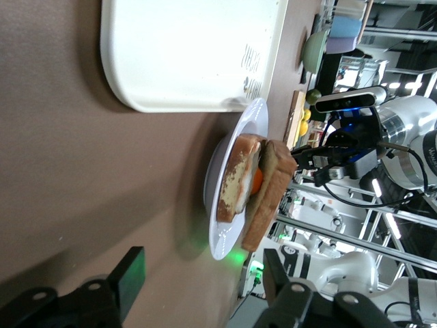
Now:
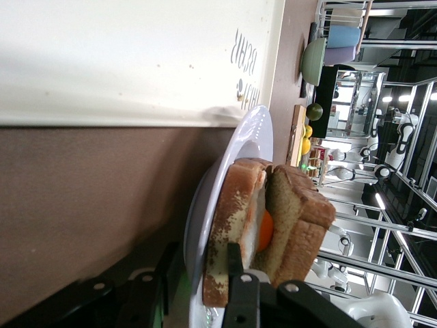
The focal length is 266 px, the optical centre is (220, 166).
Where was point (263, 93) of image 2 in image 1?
[264, 85]
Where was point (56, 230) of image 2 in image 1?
[157, 159]
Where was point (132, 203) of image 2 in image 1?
[183, 153]
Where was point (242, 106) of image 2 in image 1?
[246, 96]
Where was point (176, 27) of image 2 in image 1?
[211, 54]
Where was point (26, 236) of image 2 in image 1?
[150, 159]
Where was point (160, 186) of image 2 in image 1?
[196, 146]
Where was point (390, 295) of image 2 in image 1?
[361, 258]
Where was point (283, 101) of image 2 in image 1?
[283, 88]
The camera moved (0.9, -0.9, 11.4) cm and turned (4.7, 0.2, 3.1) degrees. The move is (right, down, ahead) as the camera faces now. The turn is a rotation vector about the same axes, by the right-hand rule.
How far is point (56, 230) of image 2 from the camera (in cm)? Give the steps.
In image 1: (157, 159)
Lens distortion: small
With the camera's turn undone = (157, 159) rotated by (-4.7, -0.2, -3.1) degrees = (156, 184)
Parallax in x = 156 - 56 = 100 px
Pixels from centre = 156 - 220 = -64 px
Depth = (focal length · move right - pixels from centre · move ahead) / parallax = (266 · 0.9 - (-64) · 11.4) / 100 = (239.4 - (-729.6)) / 100 = 969 / 100 = 9.7 cm
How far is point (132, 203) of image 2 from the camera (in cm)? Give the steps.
In image 1: (183, 153)
Lens distortion: small
With the camera's turn undone = (183, 153) rotated by (-4.7, -0.2, -3.1) degrees = (182, 177)
Parallax in x = 182 - 132 = 50 px
Pixels from centre = 182 - 220 = -38 px
Depth = (focal length · move right - pixels from centre · move ahead) / parallax = (266 · 0.9 - (-38) · 11.4) / 50 = (239.4 - (-433.2)) / 50 = 672.6 / 50 = 13.5 cm
